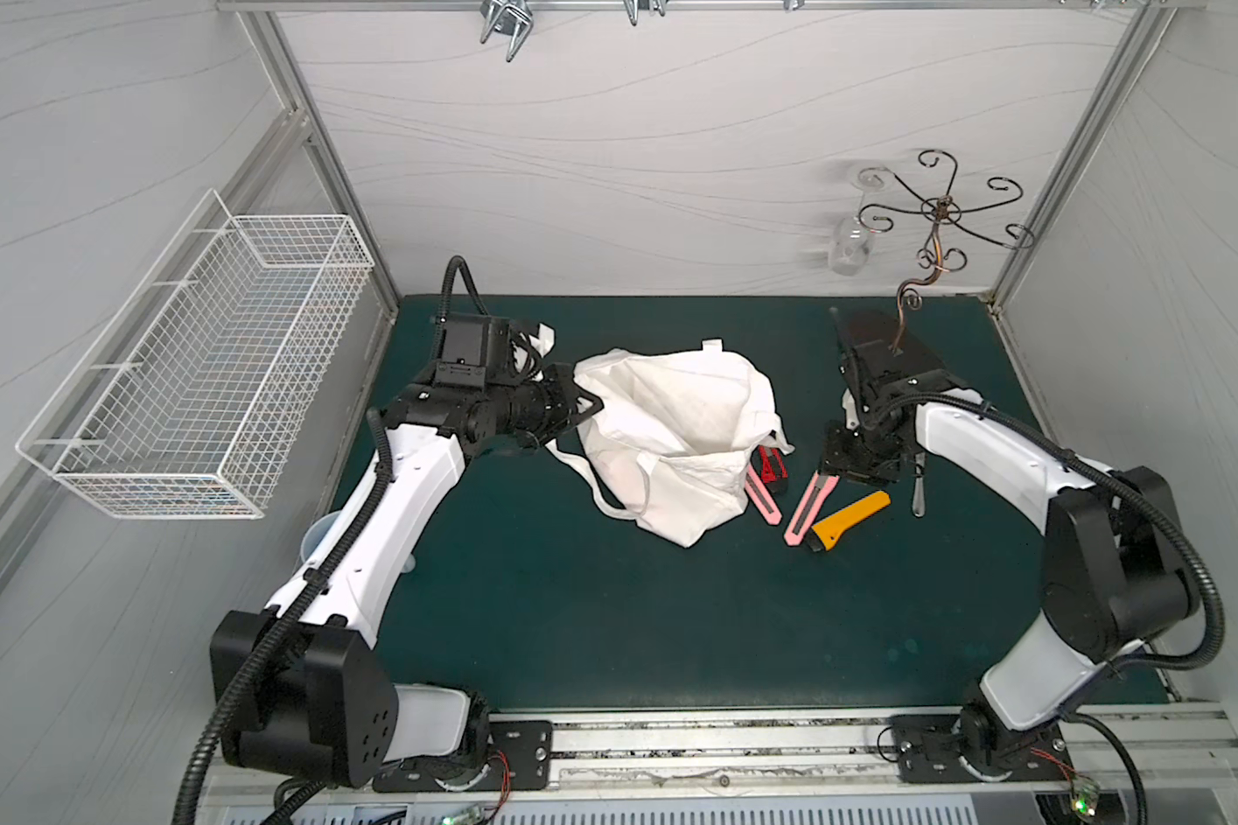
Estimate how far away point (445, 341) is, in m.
0.629
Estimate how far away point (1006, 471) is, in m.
0.555
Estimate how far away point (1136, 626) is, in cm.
47.4
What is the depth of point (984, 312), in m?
1.238
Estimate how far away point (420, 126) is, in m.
0.980
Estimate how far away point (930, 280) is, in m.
0.979
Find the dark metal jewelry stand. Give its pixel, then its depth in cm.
(937, 206), 90.8 cm
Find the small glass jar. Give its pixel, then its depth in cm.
(855, 238), 100.6 cm
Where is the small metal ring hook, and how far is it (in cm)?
(793, 1), 80.0 cm
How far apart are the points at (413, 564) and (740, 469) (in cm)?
46.7
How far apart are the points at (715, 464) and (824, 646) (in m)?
0.293
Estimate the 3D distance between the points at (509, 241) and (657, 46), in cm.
44.3
